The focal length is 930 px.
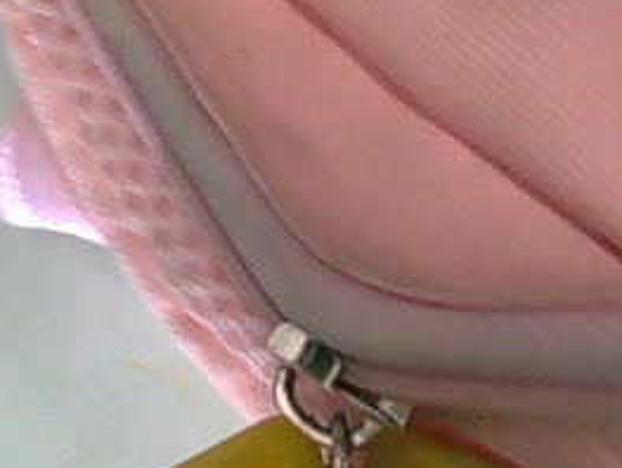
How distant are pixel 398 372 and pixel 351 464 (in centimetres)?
1.9

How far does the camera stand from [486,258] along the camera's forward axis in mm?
106

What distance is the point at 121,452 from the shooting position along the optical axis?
0.166 m

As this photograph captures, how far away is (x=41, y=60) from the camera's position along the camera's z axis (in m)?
0.124

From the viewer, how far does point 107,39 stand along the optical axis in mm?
118

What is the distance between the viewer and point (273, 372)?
0.105 m

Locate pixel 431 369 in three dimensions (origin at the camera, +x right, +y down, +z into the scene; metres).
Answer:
(0.013, 0.014, 0.100)

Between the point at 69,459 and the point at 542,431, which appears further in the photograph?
the point at 69,459

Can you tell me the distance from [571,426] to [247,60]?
59 mm

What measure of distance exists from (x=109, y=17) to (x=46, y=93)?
1.4cm

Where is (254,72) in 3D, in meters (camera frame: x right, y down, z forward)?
(-0.007, -0.021, 0.119)

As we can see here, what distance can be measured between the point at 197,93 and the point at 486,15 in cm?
3.7

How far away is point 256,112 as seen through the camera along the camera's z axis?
0.116 m

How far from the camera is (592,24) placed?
0.344 feet

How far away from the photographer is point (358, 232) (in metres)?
0.109

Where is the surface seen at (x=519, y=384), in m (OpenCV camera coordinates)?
(0.022, 0.015, 0.098)

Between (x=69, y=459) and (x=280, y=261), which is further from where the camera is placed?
(x=69, y=459)

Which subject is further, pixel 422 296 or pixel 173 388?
pixel 173 388

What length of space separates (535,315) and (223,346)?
0.037 metres

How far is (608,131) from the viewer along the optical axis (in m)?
0.104
